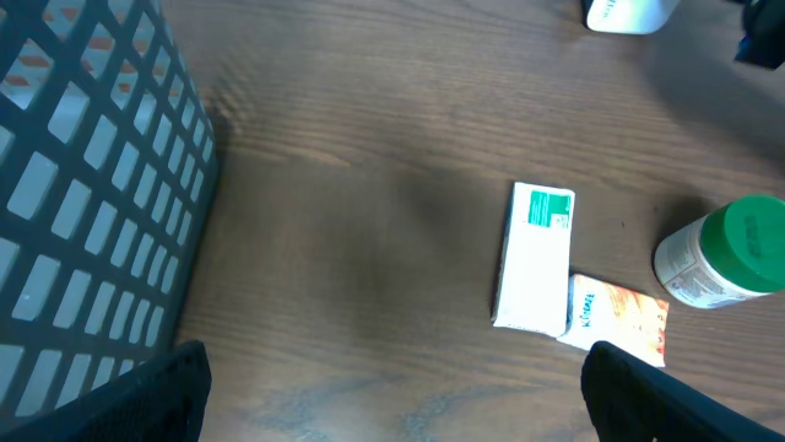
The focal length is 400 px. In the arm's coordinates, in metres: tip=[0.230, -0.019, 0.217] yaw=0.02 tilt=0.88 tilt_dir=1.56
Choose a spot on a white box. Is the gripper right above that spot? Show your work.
White box: pixel (530, 311)
Where the gripper would land: (382, 389)
Offset right in the image ≈ 0.109 m
Offset up in the image ≈ 0.055 m
Image right, in the arm's axes = (cos(yaw), sin(yaw)) = (cos(0.02), sin(0.02)) = (1.000, 0.020)
Image up, in the arm's axes = (-sin(yaw), cos(yaw)) = (-0.020, 1.000)
Move = offset right × image right + offset up × image up = 0.109 × (1.000, 0.020) + 0.055 × (-0.020, 1.000) = (0.108, 0.057) m
New position = tip + move = (0.230, -0.019) + (0.108, 0.057) = (0.338, 0.038) m
Length of the move = √(0.108² + 0.057²) = 0.122 m
Lined up (within 0.02 m)? 0.122 ≥ 0.02, so no
